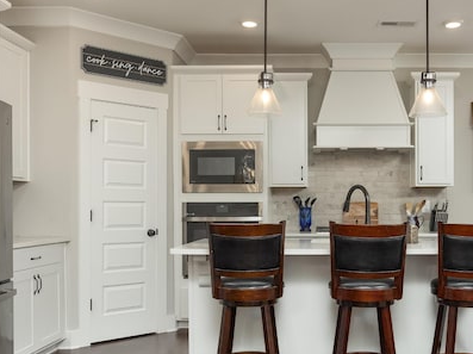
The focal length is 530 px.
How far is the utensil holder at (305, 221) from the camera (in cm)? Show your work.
Edges: (305, 206), (305, 232)
Actual size ≈ 24.8 cm
Size in the image = 232 - 206 = 26 px
Depth = focal length · actual size / size in the image = 530 · 24.8 / 26 = 505.5 cm
